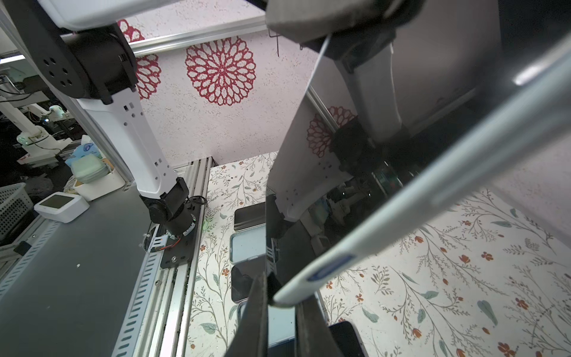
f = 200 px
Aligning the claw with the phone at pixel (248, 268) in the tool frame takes 7 centimeters to the left and 27 centimeters down.
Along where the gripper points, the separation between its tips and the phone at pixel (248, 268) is 23 centimeters.
